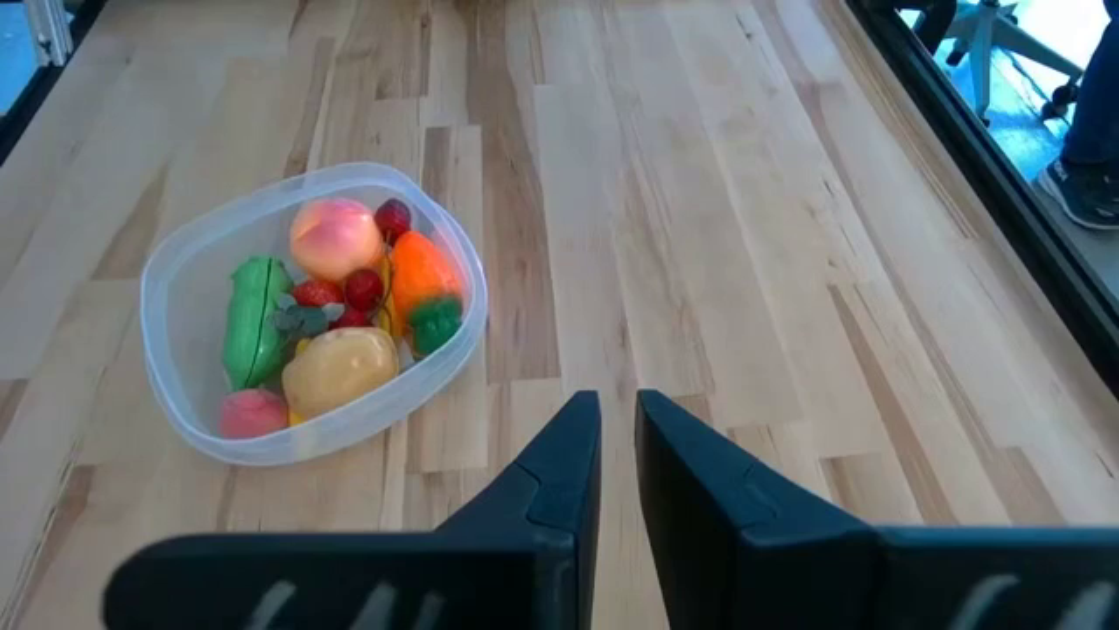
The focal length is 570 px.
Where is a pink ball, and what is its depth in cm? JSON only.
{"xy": [254, 410], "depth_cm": 28.6}
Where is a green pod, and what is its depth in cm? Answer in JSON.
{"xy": [254, 340], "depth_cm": 30.8}
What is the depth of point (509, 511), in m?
0.062
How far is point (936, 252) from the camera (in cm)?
38.8
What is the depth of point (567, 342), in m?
0.344
